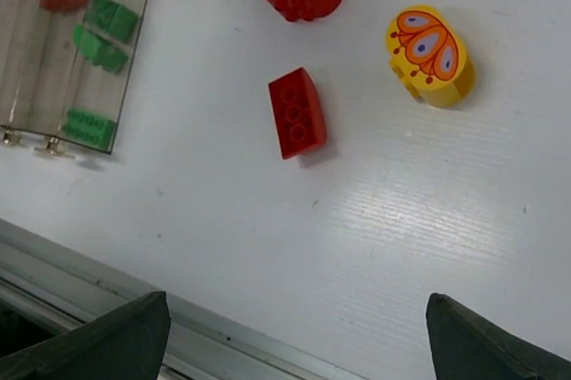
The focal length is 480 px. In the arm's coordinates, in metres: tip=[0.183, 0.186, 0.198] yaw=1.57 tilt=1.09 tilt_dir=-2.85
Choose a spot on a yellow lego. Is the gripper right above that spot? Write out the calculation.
Yellow lego: at (431, 63)
Going straight down, the gripper lands at: (447, 309)
Gap right in the image ~ 0.006 m, after correcting for the viewing angle (in raw pixels, the point is left of the landing spot)
Gap up in the image ~ 0.152 m
Image right, in the arm's axes = (cos(yaw), sin(yaw)) = (cos(1.57), sin(1.57)) = (0.001, 1.000)
Image up, in the arm's axes = (-sin(yaw), cos(yaw)) = (-1.000, 0.001)
Move = gap right * image right + gap up * image up = 0.006 * (0.001, 1.000) + 0.152 * (-1.000, 0.001) = (-0.152, 0.006) m
Goal = tip + move = (0.183, 0.186) + (-0.152, 0.006) = (0.031, 0.192) m
Length of the move = sqrt((-0.152)**2 + 0.006**2) = 0.152 m
Lined up (within 0.02 m)? 0.152 >= 0.02, so no
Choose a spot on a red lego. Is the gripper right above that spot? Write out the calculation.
Red lego: at (299, 120)
Going straight down, the gripper lands at: (447, 309)
Gap right in the image ~ -0.095 m
Gap up in the image ~ 0.138 m
Image right, in the arm's axes = (cos(yaw), sin(yaw)) = (cos(1.57), sin(1.57)) = (0.001, 1.000)
Image up, in the arm's axes = (-sin(yaw), cos(yaw)) = (-1.000, 0.001)
Move = gap right * image right + gap up * image up = -0.095 * (0.001, 1.000) + 0.138 * (-1.000, 0.001) = (-0.138, -0.095) m
Goal = tip + move = (0.183, 0.186) + (-0.138, -0.095) = (0.045, 0.091) m
Length of the move = sqrt((-0.138)**2 + (-0.095)**2) = 0.168 m
Lined up (within 0.02 m)? 0.168 >= 0.02, so no
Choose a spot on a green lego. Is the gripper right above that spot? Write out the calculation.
Green lego: at (92, 130)
Going straight down, the gripper lands at: (447, 309)
Gap right in the image ~ -0.338 m
Gap up in the image ~ 0.179 m
Image right, in the arm's axes = (cos(yaw), sin(yaw)) = (cos(1.57), sin(1.57)) = (0.001, 1.000)
Image up, in the arm's axes = (-sin(yaw), cos(yaw)) = (-1.000, 0.001)
Move = gap right * image right + gap up * image up = -0.338 * (0.001, 1.000) + 0.179 * (-1.000, 0.001) = (-0.179, -0.338) m
Goal = tip + move = (0.183, 0.186) + (-0.179, -0.338) = (0.004, -0.152) m
Length of the move = sqrt((-0.179)**2 + (-0.338)**2) = 0.382 m
Lined up (within 0.02 m)? 0.382 >= 0.02, so no
